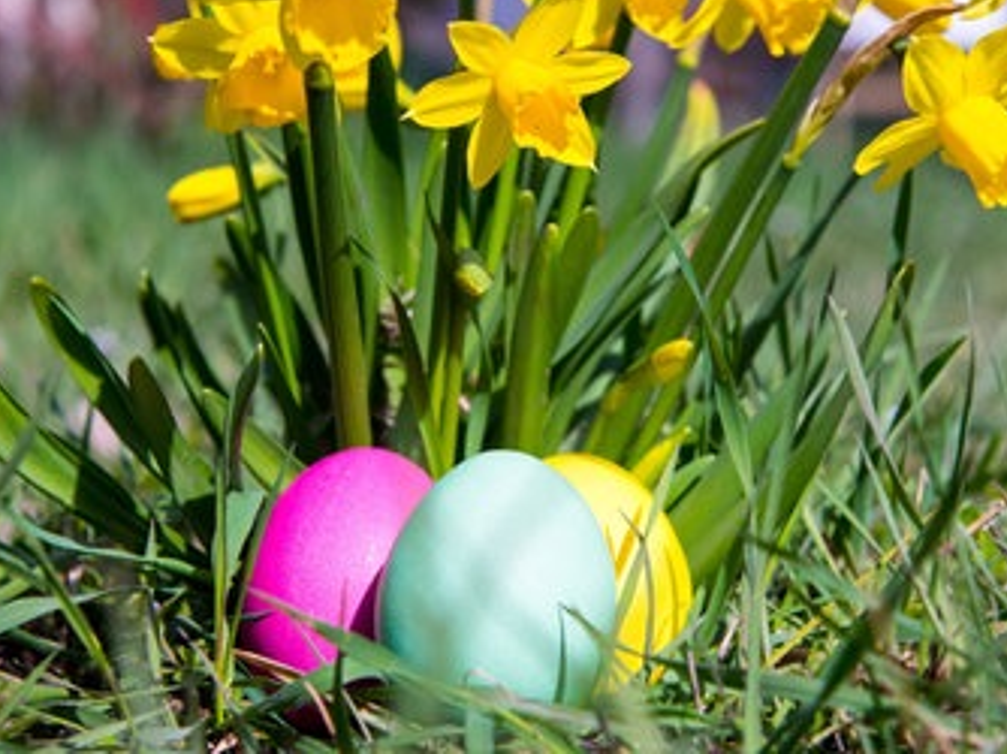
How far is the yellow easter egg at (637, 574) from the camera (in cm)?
60.6
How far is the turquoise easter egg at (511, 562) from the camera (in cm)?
58.2
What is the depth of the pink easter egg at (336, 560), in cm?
60.5
